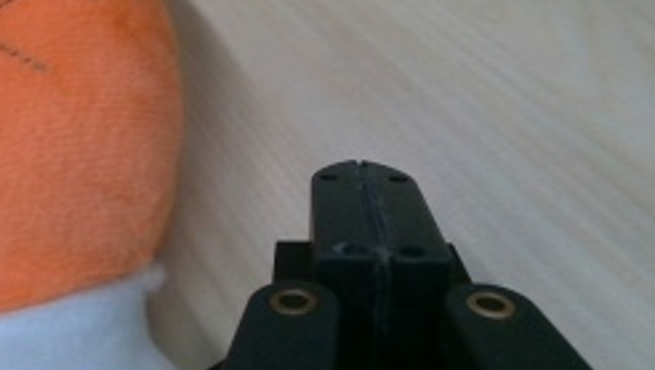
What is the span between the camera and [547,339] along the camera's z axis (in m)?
0.065

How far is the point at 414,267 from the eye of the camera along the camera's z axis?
0.243ft

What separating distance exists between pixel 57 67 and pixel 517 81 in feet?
0.380

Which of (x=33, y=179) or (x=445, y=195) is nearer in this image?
(x=33, y=179)

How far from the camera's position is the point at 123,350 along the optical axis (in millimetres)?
94

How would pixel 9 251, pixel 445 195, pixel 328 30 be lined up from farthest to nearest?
pixel 328 30
pixel 445 195
pixel 9 251

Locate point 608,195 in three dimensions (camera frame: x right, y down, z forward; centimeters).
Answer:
(6.9, 0.2, 14.5)

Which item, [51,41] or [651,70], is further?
[651,70]

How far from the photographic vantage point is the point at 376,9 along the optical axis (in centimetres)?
17.0

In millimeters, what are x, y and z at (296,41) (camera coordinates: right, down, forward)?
(-9, -41, 165)

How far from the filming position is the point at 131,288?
0.369 ft

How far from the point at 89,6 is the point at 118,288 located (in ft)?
0.189

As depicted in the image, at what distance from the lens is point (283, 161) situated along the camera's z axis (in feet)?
0.490

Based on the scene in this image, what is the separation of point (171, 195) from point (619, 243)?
0.104m

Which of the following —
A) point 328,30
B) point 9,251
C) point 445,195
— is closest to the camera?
point 9,251

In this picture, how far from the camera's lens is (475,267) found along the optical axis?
13.8cm

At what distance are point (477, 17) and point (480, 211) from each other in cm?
6.1

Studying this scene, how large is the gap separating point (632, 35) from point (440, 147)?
6.7 cm

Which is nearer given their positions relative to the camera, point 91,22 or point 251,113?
point 91,22

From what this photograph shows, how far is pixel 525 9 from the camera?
170mm

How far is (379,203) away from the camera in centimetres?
8.8

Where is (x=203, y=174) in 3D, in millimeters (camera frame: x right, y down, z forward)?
(-32, -3, 148)

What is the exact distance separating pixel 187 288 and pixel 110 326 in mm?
32
